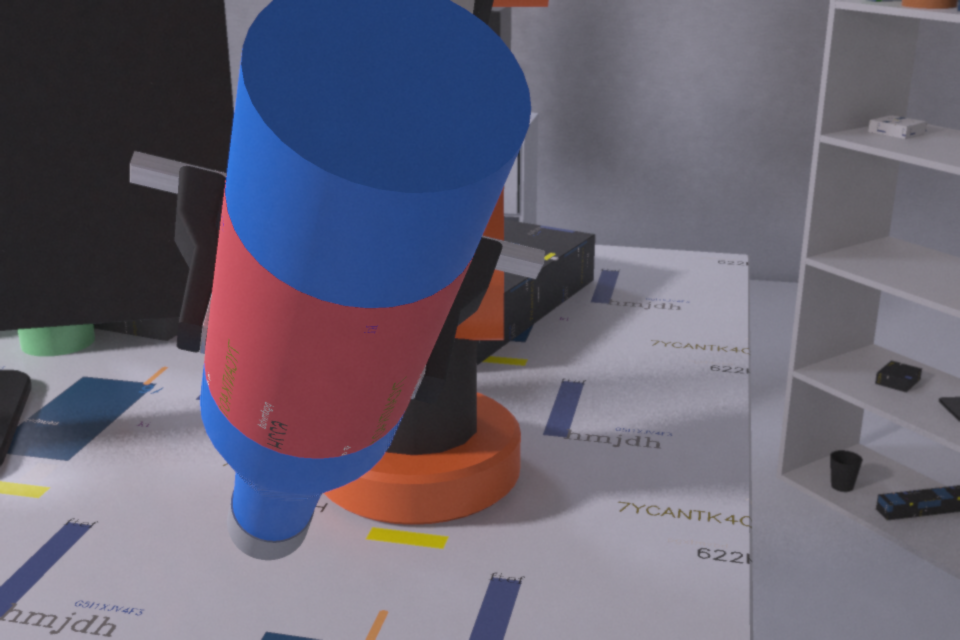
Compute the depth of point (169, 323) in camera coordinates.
It's about 0.945 meters away.
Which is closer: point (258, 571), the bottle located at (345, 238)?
It looks like the bottle located at (345, 238) is nearer.
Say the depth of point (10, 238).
About 0.749 meters.
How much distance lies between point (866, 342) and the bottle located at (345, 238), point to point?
Somewhere around 2.555 meters.
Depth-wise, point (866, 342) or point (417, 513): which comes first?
Point (417, 513) is nearer.
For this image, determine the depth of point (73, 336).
Depth: 0.921 meters.
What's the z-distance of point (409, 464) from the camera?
Somewhere near 0.679 meters.
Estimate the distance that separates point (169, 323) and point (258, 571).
Around 0.368 meters, point to point.
